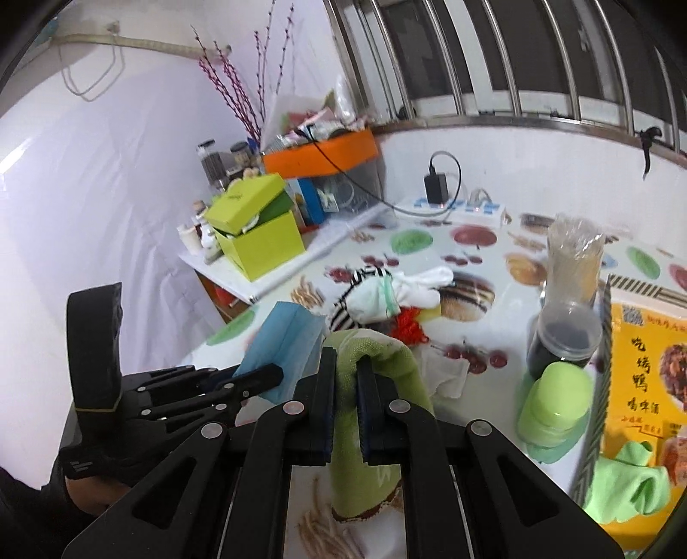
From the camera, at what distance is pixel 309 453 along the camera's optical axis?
0.210 feet

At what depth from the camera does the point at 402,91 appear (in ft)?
1.73

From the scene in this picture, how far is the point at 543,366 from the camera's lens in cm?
18.1

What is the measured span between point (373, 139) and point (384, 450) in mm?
699

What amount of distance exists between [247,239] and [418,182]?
46.3 centimetres

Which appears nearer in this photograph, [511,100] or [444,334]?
[444,334]

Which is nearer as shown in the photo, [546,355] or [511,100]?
[546,355]

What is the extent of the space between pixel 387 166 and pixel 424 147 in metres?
0.13

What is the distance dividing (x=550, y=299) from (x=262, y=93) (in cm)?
98.5

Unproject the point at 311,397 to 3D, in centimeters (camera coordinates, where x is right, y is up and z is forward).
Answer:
(-1.0, -3.8, 8.7)

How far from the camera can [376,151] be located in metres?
0.63

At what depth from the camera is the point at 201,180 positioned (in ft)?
3.03

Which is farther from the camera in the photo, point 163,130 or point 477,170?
point 163,130

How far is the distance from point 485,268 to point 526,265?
71 mm

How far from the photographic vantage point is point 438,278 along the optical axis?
0.27m

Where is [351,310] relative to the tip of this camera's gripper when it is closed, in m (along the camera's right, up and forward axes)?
(0.010, 0.012, 0.172)

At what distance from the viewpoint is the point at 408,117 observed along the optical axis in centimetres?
56.4

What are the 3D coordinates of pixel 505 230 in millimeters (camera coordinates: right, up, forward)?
(318, 113, 434)

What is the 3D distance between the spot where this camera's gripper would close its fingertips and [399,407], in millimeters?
55

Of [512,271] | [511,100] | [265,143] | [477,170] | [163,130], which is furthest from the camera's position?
[163,130]

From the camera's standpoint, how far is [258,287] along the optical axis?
1.652 feet

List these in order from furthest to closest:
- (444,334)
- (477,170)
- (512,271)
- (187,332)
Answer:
(187,332), (477,170), (512,271), (444,334)

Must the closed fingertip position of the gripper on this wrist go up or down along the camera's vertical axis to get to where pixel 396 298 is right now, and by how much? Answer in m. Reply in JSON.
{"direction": "up", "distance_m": 0.026}

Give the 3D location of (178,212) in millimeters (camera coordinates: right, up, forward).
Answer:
(-675, 314, 909)

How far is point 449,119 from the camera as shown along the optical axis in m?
0.49

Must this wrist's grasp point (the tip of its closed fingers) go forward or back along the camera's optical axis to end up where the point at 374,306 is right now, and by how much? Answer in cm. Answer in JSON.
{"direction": "forward", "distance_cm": 16.5}

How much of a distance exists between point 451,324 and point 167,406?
0.957 ft
